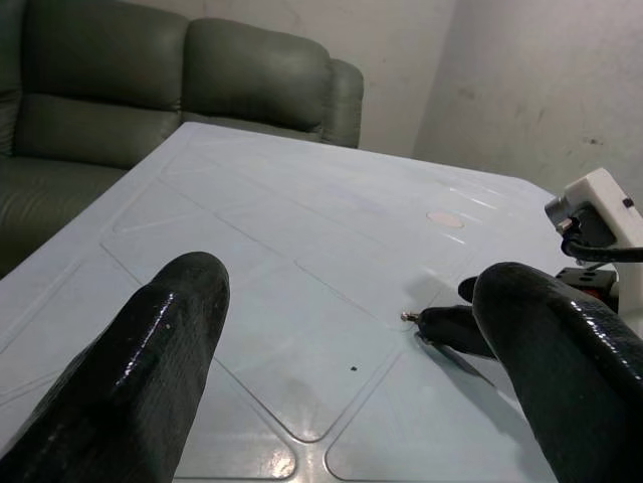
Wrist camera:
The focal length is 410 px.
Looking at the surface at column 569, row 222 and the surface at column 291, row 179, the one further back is the surface at column 291, row 179.
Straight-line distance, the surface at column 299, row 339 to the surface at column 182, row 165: 370 millimetres.
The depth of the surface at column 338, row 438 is 189 millimetres.
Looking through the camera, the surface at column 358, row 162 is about 764 millimetres away.
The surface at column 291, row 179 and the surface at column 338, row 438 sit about 429 millimetres from each other.
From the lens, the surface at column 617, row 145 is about 950 millimetres away.
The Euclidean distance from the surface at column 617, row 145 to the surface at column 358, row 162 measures 652 millimetres.
